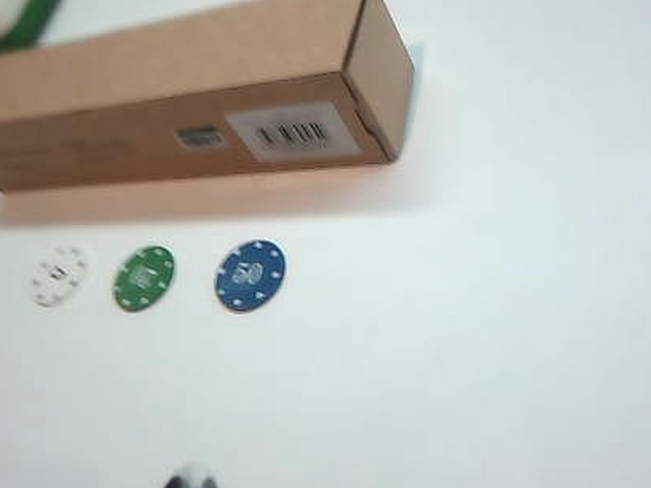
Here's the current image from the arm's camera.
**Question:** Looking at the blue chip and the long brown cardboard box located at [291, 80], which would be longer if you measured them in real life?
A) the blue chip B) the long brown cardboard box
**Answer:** B

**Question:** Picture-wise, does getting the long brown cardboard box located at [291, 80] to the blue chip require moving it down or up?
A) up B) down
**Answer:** B

